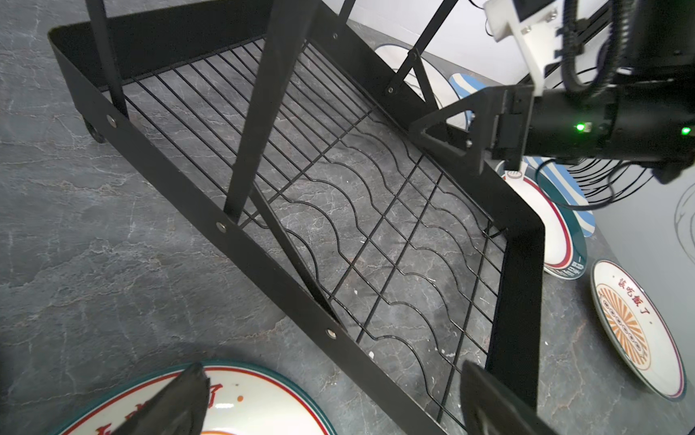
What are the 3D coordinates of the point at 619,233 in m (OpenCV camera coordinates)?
(0.582, 0.031, 0.609)

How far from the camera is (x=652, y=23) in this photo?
0.634 ft

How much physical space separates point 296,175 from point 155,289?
0.148 meters

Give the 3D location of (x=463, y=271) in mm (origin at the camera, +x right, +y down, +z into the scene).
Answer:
(137, 60, 331)

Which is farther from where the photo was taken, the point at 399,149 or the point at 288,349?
the point at 399,149

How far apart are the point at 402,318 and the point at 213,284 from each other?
0.172 meters

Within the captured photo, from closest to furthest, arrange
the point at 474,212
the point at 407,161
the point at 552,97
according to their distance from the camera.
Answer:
the point at 552,97
the point at 407,161
the point at 474,212

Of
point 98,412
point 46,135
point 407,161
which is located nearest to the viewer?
point 98,412

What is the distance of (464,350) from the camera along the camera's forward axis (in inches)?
11.17

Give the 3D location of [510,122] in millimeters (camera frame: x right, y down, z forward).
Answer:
(134, -74, 231)

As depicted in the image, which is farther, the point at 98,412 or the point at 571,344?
the point at 571,344

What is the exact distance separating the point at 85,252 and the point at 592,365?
0.577 metres

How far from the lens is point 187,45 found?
0.254 meters

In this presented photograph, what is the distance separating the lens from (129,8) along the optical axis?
273 mm

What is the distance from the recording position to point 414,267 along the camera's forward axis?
297 mm

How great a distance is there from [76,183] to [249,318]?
0.157 m

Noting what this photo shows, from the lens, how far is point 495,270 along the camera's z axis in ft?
1.189

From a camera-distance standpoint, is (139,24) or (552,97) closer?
(139,24)

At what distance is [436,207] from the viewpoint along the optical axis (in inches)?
13.78

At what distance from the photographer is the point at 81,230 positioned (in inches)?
7.07

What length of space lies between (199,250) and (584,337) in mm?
514

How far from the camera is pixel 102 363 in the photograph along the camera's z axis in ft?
0.519

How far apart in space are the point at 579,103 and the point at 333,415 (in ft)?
0.984
